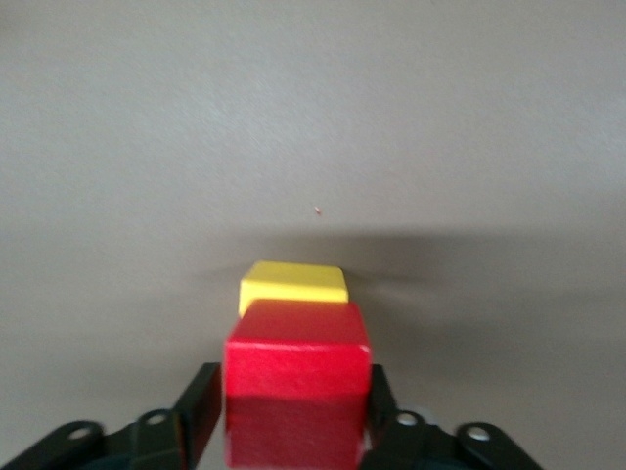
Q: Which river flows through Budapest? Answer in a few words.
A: The Danube
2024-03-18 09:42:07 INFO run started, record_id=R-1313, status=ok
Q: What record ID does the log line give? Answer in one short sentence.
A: The record ID is R-1313.
Q: I'm wondering how far the red block at <298, 378> is from the yellow cube at <293, 283>. Report lengths in cm. No need to be exact. Answer in JSON.
A: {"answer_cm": 5}
Q: I'm trying to tell which is farther from the camera, the surface at <292, 443> or the yellow cube at <293, 283>. Answer in JSON.
A: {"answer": "yellow cube at <293, 283>"}
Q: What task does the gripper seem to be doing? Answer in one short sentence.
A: It seems to be holding a red block close to a yellow one, perhaps to stack them.
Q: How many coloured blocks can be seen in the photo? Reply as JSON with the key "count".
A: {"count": 2}
Q: camera to the red block at <298, 378> distance pls
Report lengths in cm. No need to be exact. Answer in JSON.
A: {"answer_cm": 13}
Q: Is the surface at <424, 299> less than 15 centimeters away from where the picture was taken? Answer in JSON.
A: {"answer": false}
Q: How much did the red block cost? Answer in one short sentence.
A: I can't tell the red block's price from a photo.
